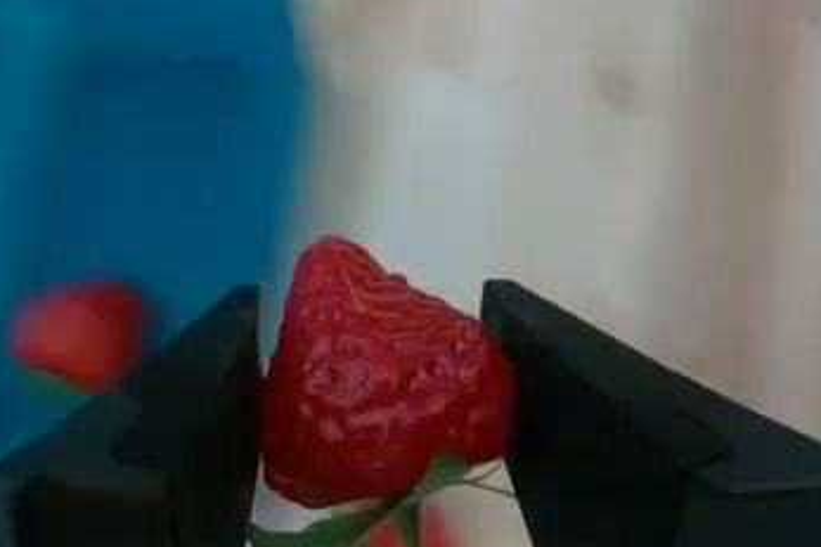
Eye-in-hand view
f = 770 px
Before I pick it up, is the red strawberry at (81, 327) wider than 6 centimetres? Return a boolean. False
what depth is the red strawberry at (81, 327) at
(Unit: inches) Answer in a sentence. Relative to the camera, the red strawberry at (81, 327) sits at a depth of 9.6 inches.
